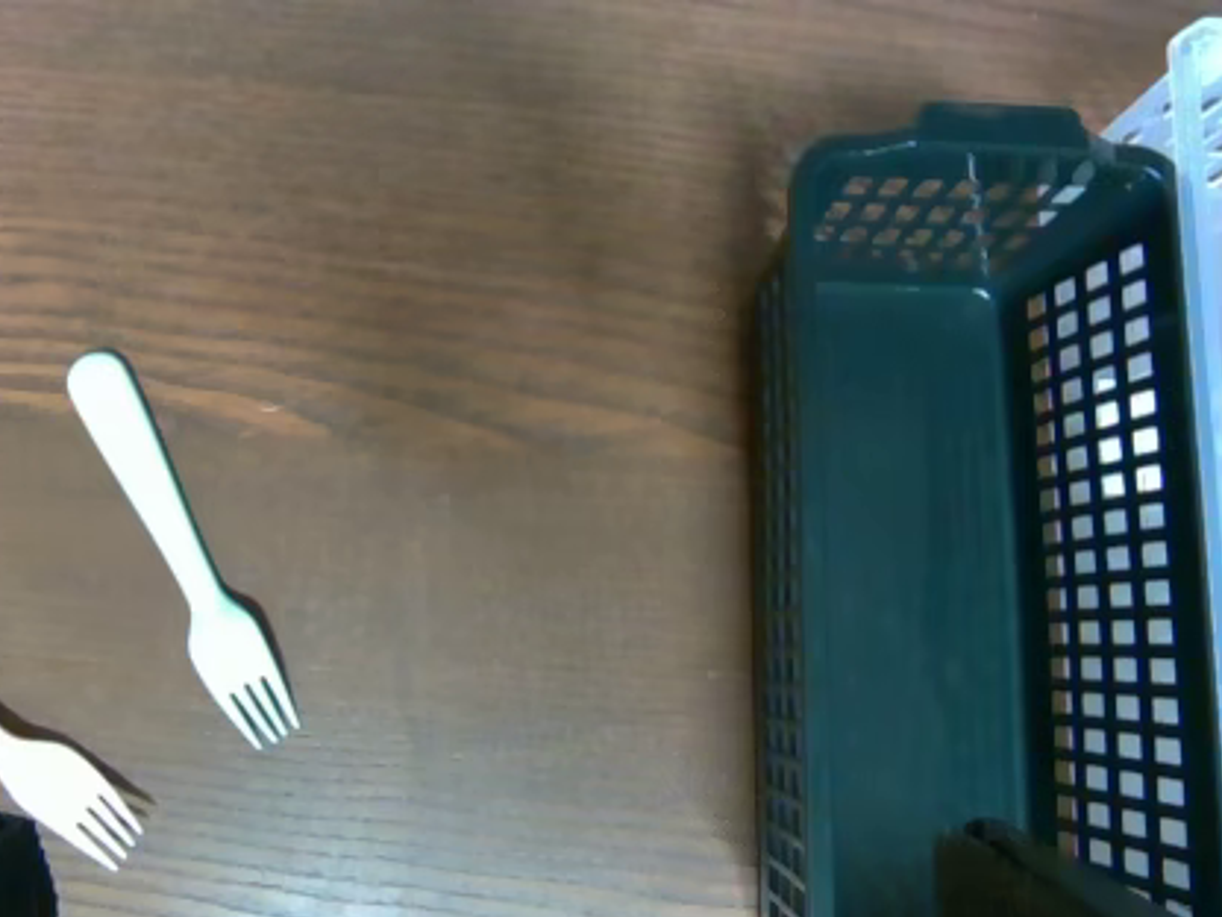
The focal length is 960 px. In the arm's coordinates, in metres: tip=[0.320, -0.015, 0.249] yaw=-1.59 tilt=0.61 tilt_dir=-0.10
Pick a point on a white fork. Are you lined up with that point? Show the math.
White fork: at (227, 645)
Where the gripper would land if it went straight down: (436, 725)
Gap right in the picture ≈ -0.076 m
Gap up in the picture ≈ 0.029 m
Picture right, in the arm's axes = (cos(yaw), sin(yaw)) = (cos(-1.59), sin(-1.59)) = (-0.019, -1.000)
Picture up, in the arm's axes = (-sin(yaw), cos(yaw)) = (1.000, -0.019)
Move = gap right × picture right + gap up × picture up = -0.076 × (-0.019, -1.000) + 0.029 × (1.000, -0.019) = (0.030, 0.075) m
New position = tip + move = (0.320, -0.015) + (0.030, 0.075) = (0.350, 0.060) m
Distance to move = √(0.030² + 0.075²) = 0.081 m
Lined up (within 0.02 m)? 0.081 ≥ 0.02, so no
